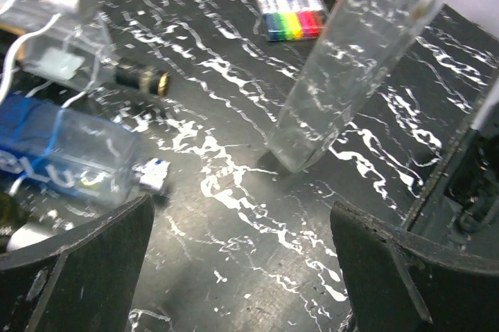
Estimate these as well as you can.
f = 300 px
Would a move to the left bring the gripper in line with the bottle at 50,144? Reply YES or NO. YES.
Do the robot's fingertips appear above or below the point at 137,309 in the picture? Above.
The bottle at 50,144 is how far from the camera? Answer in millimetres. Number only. 261
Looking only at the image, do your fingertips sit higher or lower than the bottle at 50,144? Lower.
